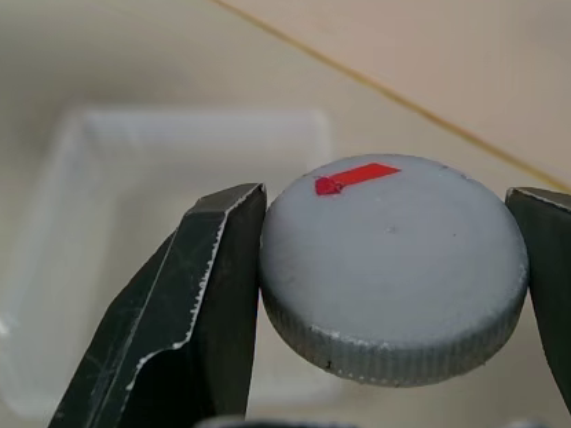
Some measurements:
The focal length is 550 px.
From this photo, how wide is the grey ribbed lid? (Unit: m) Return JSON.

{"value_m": 0.042}

